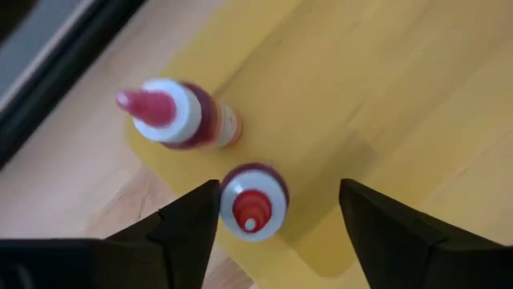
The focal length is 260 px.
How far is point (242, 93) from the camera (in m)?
0.203
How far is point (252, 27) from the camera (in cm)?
20.2
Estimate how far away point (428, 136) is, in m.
0.186
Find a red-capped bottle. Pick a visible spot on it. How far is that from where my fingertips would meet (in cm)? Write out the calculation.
Where the fingertips would meet: at (282, 192), depth ≈ 11.0 cm
Red-capped bottle: at (252, 201), depth ≈ 9.8 cm
Ahead = object depth - fingertip depth = 9.8 - 11.0 = -1.2 cm
Right of the fingertips ≈ -1.2 cm
Down from the fingertips ≈ 0.2 cm
Straight-line distance = √(ahead² + right² + down²) = √((-1.2)² + (-1.2)² + 0.2²) = 1.7 cm
